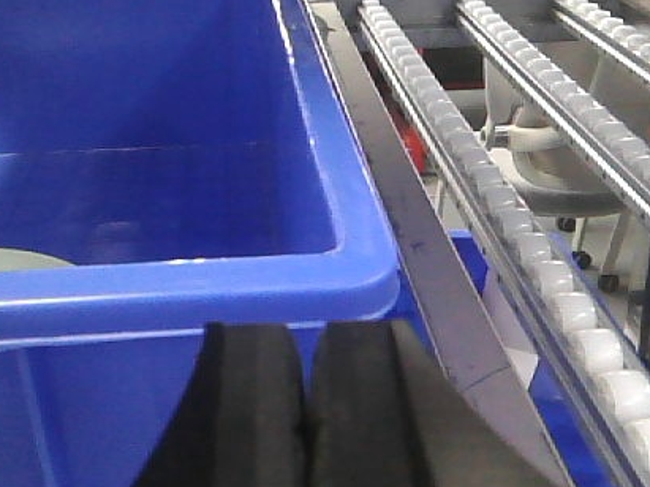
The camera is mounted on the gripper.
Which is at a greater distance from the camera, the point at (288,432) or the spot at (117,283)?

The spot at (117,283) is further away.

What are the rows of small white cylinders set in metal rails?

They are rollers on a flow rack or roller track.

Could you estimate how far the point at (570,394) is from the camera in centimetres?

That's 45.0 cm.

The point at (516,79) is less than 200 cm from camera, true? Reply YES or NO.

YES.

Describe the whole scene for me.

A blue plastic bin sits beside metal rails lined with white rollers, and two dark, blurry gripper fingers reach in from the bottom. A pale object with a curved edge is partly visible inside the bin at the left. Behind the rails there is a light-coloured chair on casters.

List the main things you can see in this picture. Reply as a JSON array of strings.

["blue plastic bin", "dark gripper fingers", "roller rails", "chair with casters", "pale round-edged object"]

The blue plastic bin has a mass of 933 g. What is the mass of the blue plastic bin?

The blue plastic bin has a mass of 933 g.

